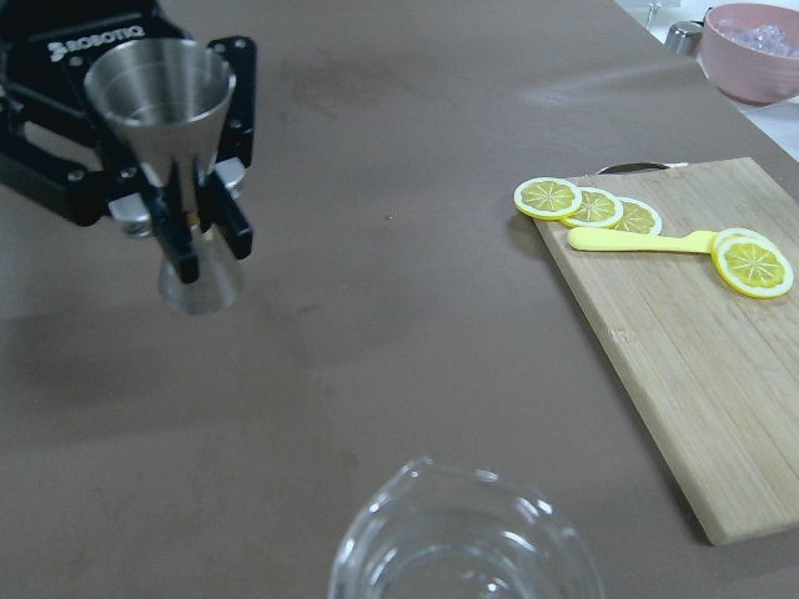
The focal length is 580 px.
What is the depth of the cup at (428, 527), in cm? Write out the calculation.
Physical size ≈ 12.9 cm
Edge pixels: (350, 527), (572, 527)
Size in the image = 572 − 350 = 222 px
Distance from the camera = focal length × physical size ÷ size in the image = 580 × 12.9 ÷ 222 = 33.7 cm
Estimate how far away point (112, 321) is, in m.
0.431
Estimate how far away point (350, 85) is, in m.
0.680
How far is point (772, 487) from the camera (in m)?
0.338
